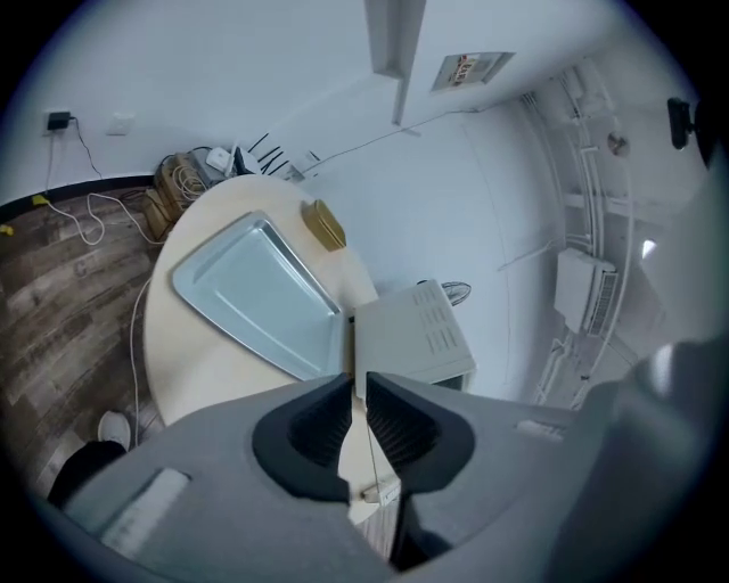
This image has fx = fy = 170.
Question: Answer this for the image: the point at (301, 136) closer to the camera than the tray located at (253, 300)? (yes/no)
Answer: No.

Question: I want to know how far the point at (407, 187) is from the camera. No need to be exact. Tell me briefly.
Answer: The camera is 1.49 metres from the point at (407, 187).

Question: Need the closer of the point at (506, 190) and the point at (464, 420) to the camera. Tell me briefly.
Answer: That's the point at (464, 420).

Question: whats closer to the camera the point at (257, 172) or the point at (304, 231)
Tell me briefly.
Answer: Looks like the point at (304, 231).

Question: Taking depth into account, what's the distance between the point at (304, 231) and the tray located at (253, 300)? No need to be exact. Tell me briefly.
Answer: It comes to 0.28 metres.

